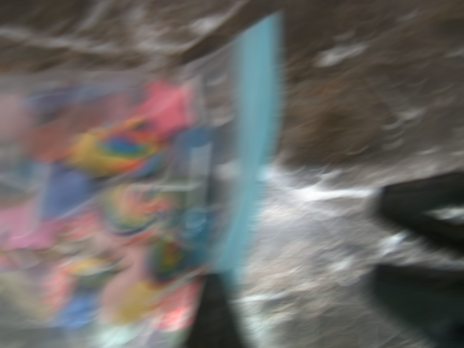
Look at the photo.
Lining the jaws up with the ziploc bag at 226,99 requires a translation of 0.7 centimetres right and 7.5 centimetres up.
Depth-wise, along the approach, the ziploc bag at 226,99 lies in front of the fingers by 4.2 centimetres.
